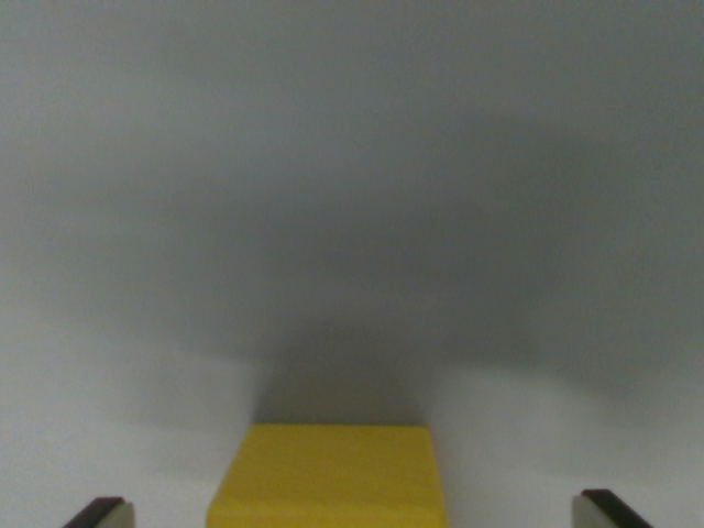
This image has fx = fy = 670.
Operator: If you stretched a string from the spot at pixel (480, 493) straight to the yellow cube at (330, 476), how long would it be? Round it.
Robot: 5 cm.
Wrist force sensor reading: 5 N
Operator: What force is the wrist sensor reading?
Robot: 5 N
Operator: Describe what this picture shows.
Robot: A yellow block sits on a plain grey surface between the two tips of a gripper, with a soft shadow behind it.
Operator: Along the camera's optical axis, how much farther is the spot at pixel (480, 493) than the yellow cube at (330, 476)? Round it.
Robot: 3 cm.
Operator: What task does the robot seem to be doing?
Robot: It seems to be lining up its gripper to pick up a block.
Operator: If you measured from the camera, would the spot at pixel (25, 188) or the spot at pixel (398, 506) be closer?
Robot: The spot at pixel (398, 506).
